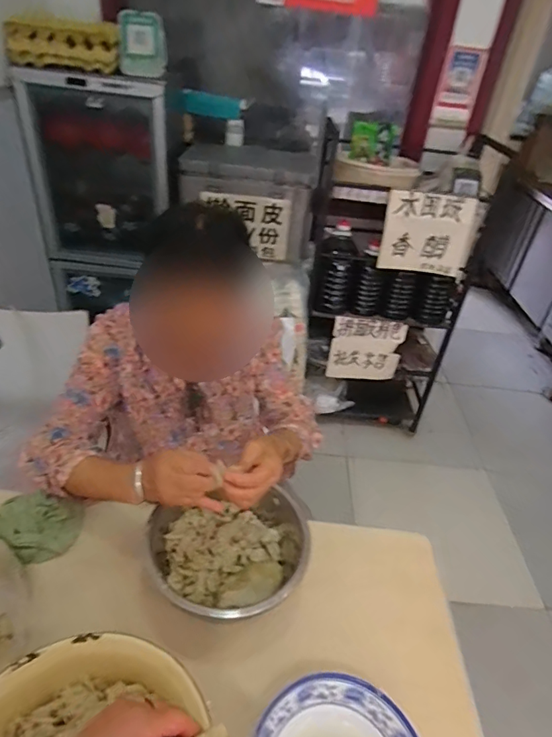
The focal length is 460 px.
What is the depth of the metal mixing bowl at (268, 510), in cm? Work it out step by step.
Edges: (149, 553), (310, 553)
Physical size: about 24.1 cm
Size in the image = 310 - 149 = 161 px
Depth = focal length * physical size / size in the image = 460 * 24.1 / 161 = 68.9 cm
